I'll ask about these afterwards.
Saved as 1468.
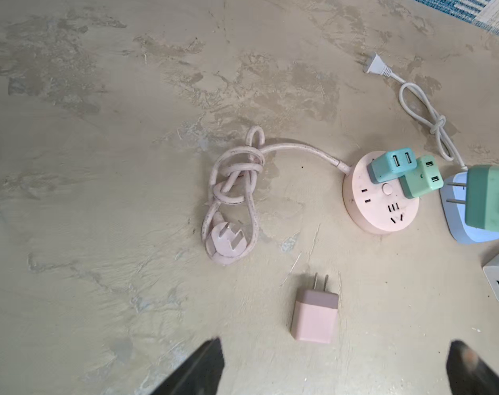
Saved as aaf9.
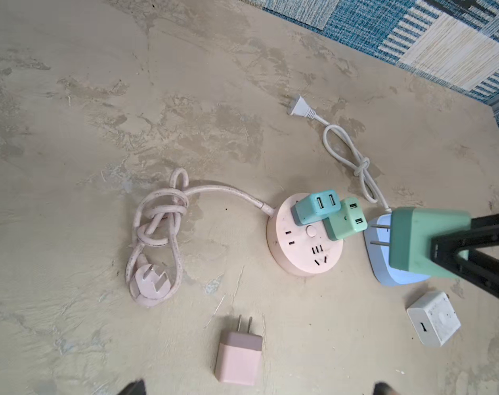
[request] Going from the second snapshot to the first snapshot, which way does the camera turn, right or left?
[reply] left
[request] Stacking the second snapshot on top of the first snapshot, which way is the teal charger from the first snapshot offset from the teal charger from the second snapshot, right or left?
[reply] right
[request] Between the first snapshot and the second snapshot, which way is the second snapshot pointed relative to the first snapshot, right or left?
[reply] right
